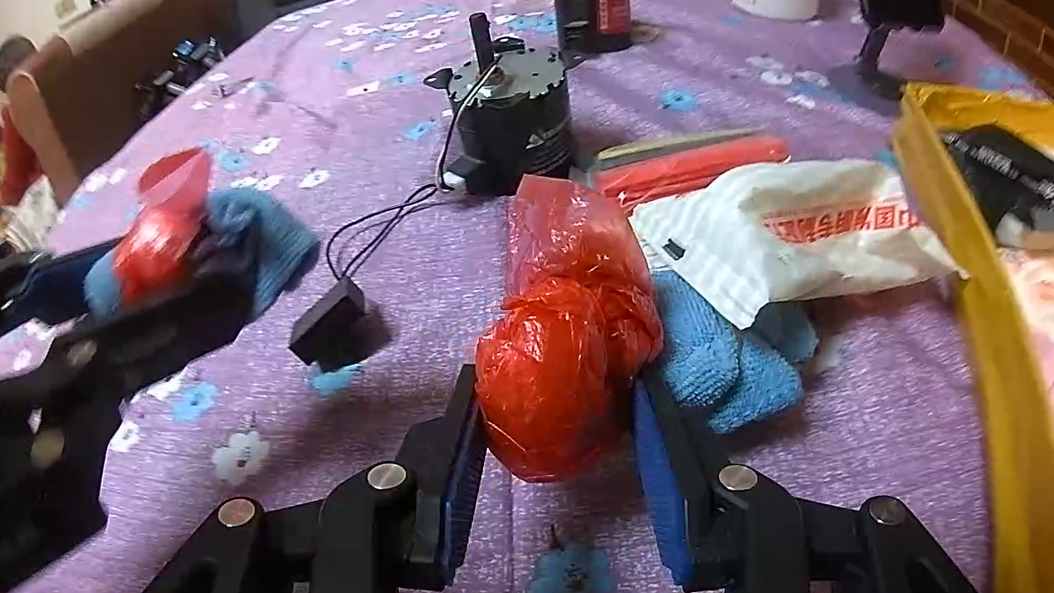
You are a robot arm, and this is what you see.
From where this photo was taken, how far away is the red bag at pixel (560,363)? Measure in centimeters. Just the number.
9.9
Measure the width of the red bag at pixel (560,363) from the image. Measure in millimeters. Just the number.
36
